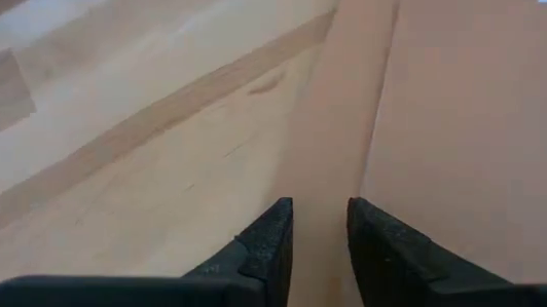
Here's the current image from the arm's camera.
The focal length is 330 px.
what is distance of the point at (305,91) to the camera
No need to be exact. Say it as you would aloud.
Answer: five inches
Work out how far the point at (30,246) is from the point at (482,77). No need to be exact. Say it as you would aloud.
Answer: seven inches
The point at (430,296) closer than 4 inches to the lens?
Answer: yes
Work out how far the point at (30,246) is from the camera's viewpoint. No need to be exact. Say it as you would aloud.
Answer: five inches
